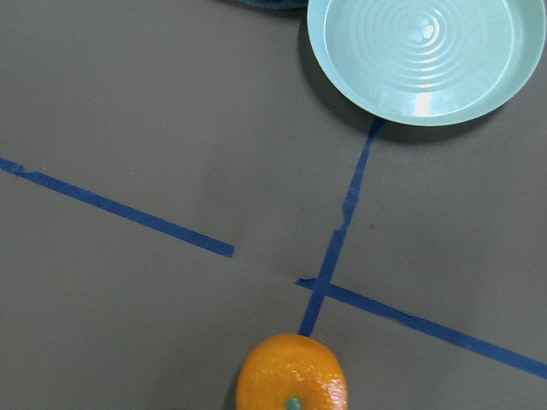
What's the range from the camera to the spot at (436, 169)? (in centimeters) Leave out the unit.
=> 30.8
the depth at the spot at (249, 266)? (in centimeters) Leave out the unit.
=> 30.4
What distance is the spot at (199, 176) from the camera at? (in centimeters) Leave out the unit.
=> 32.0
What's the depth to the spot at (191, 330)? (in centimeters) Leave out the unit.
=> 29.8
how far away is the spot at (249, 266) from the spot at (497, 134)
(in centimeters) Leave out the unit.
=> 22.0
does the spot at (33, 330) sit further than 15 cm away from the lens
Reply YES or NO.
=> YES
